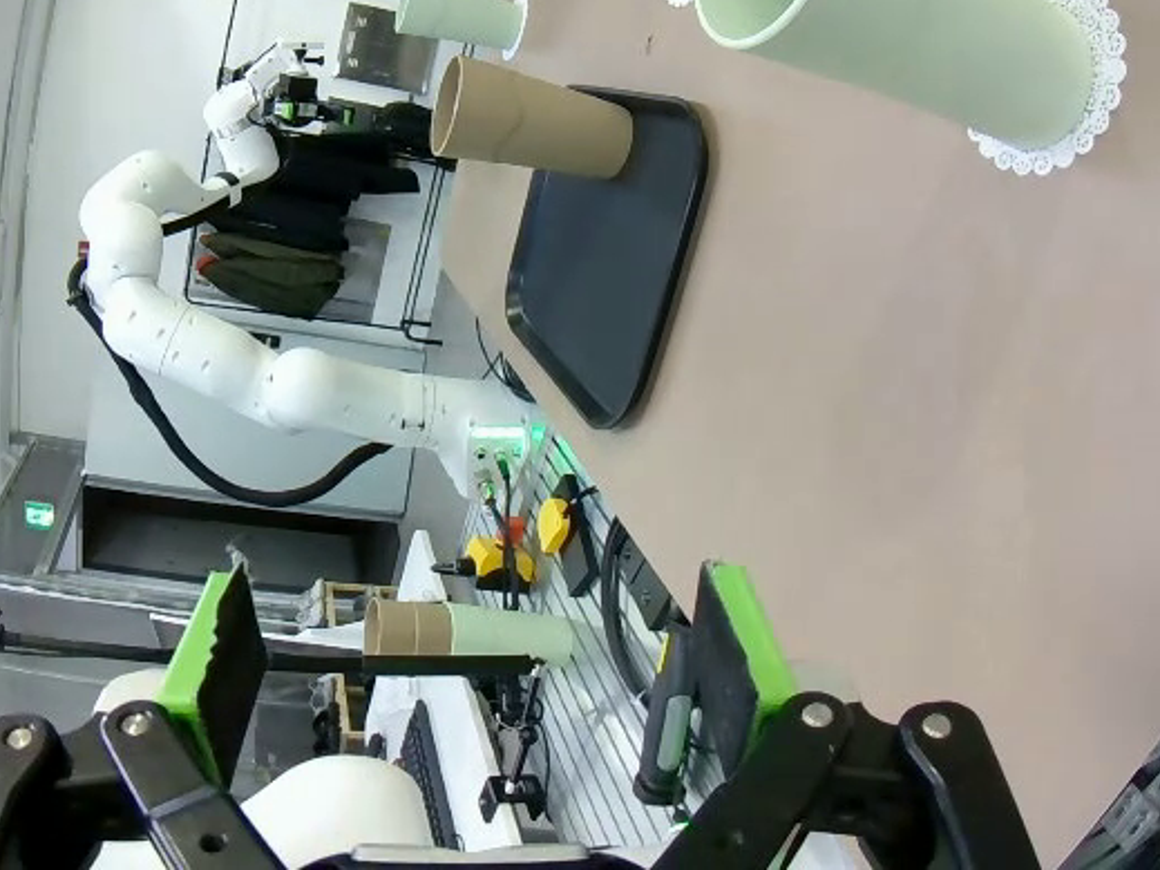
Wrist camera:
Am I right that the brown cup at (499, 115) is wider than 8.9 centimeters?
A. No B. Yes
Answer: A
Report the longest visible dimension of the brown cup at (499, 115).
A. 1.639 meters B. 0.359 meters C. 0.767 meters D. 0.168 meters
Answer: D
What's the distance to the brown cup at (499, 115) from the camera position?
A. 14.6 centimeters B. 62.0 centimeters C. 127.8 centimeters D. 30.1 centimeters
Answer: B
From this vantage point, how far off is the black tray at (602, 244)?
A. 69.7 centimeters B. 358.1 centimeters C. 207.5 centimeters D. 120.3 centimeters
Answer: A
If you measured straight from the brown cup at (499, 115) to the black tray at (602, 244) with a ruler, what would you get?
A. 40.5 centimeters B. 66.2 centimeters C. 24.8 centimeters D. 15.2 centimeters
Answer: D
